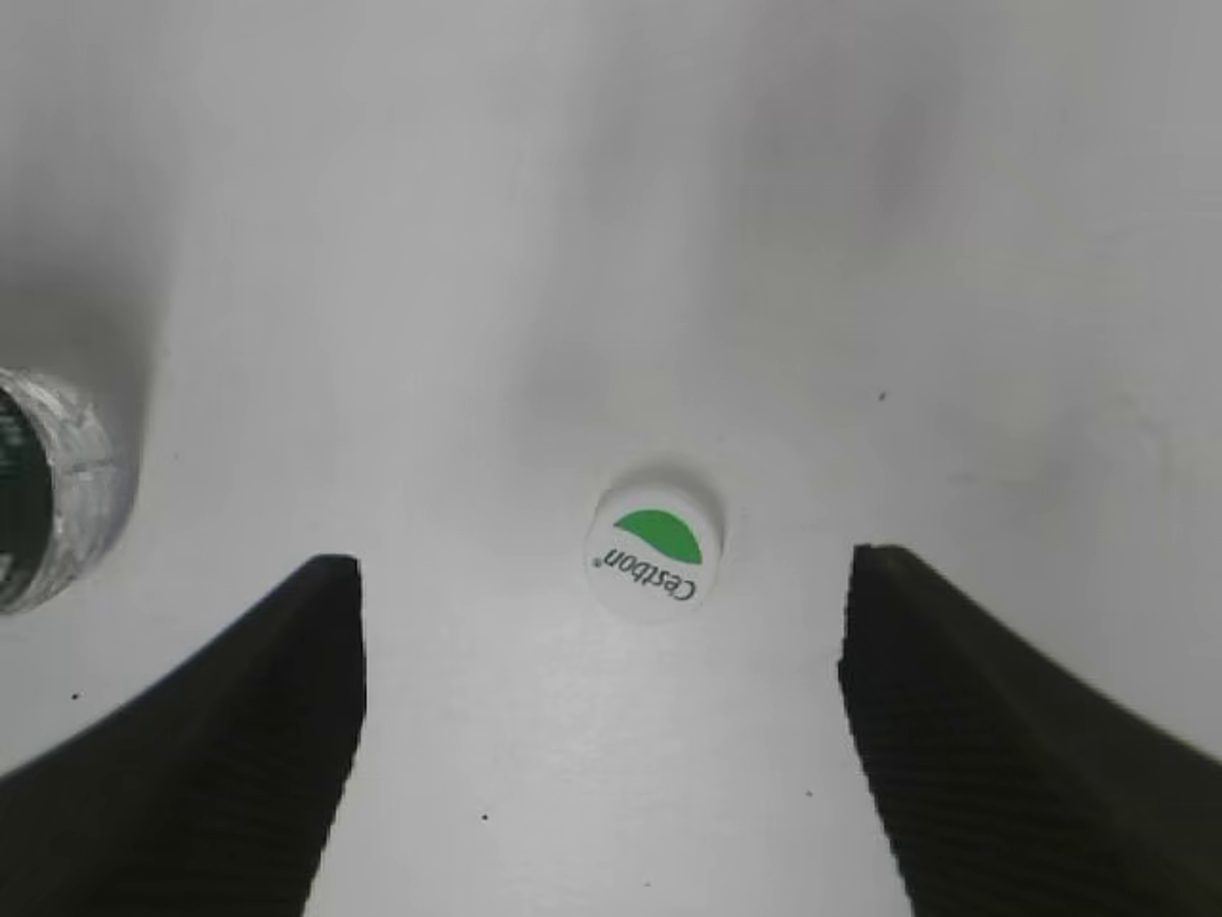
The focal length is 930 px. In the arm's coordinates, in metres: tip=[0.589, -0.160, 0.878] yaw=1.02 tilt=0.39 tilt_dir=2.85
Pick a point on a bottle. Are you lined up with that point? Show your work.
Bottle: at (65, 482)
Going straight down, the gripper lands at: (639, 523)
Error right in the image: about -0.124 m
Error up in the image: about 0.008 m
Image right, in the arm's axes = (cos(yaw), sin(yaw)) = (cos(1.02), sin(1.02)) = (0.523, 0.852)
Image up, in the arm's axes = (-sin(yaw), cos(yaw)) = (-0.852, 0.523)
Move = error right * image right + error up * image up = -0.124 * (0.523, 0.852) + 0.008 * (-0.852, 0.523) = (-0.072, -0.101) m
Goal = tip + move = (0.589, -0.160) + (-0.072, -0.101) = (0.517, -0.261) m
Distance to move = sqrt((-0.072)^2 + (-0.101)^2) = 0.124 m
Lined up (within 0.02 m)? 0.124 >= 0.02, so no
